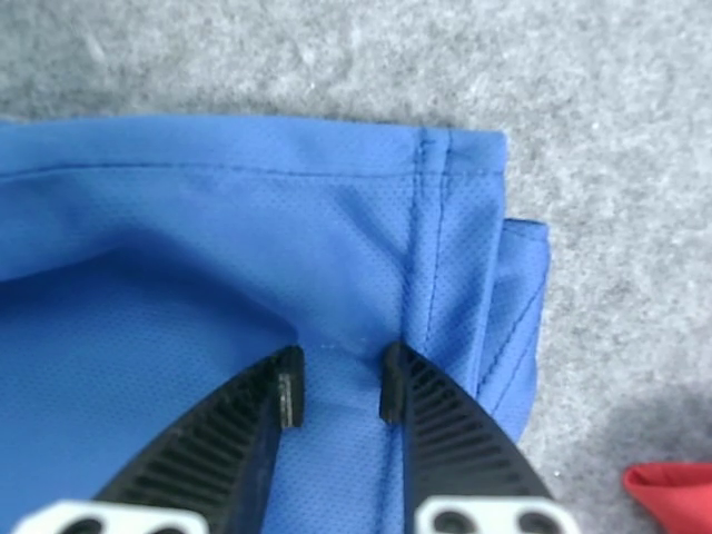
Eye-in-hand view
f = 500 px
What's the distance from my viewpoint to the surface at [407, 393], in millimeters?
Around 101 millimeters.
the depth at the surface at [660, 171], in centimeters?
About 12.4 centimeters from the camera.
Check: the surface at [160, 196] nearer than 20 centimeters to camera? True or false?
true
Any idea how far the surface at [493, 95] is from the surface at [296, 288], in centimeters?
~6.6 centimeters
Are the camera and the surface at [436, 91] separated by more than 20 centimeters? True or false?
false
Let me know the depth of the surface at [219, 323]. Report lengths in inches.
Around 4.7 inches.
